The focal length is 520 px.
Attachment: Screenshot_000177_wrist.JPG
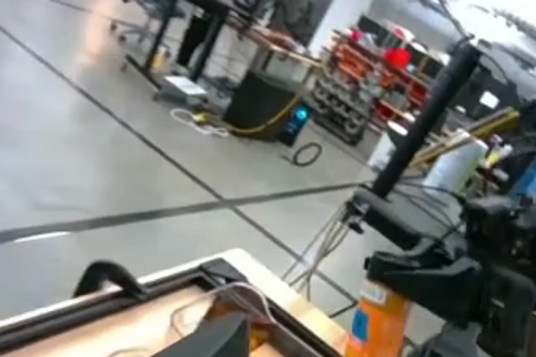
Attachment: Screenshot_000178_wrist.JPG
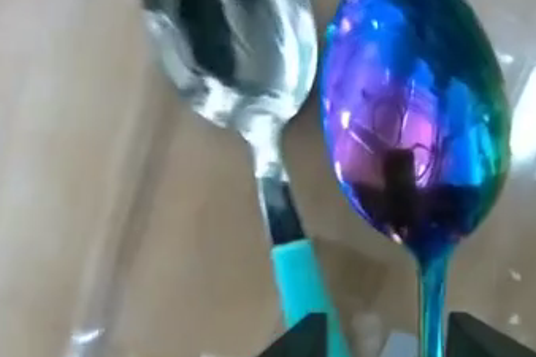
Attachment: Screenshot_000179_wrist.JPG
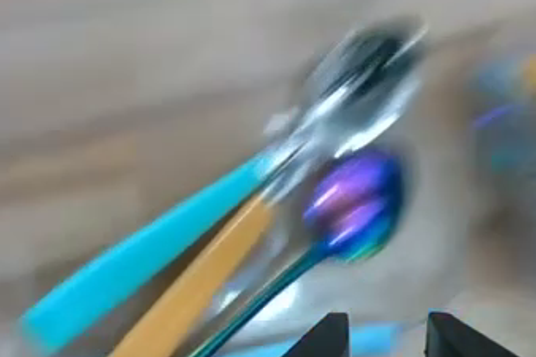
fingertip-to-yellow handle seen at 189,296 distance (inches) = 4.9
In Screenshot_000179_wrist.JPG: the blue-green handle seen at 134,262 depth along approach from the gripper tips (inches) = 3.7
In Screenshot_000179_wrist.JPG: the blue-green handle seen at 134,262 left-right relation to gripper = left
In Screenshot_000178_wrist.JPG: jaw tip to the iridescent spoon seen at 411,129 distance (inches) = 1.7
